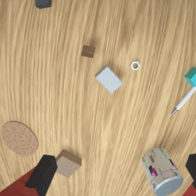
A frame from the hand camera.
Aiming the end effector at the can at column 161, row 172 requires, in the camera image, a move down.
The block at column 108, row 79 has a depth from the camera of two hundred forty-seven millimetres.
For the fingertips to be even with the marker at column 185, row 98, the arm must advance two hundred nine millimetres.
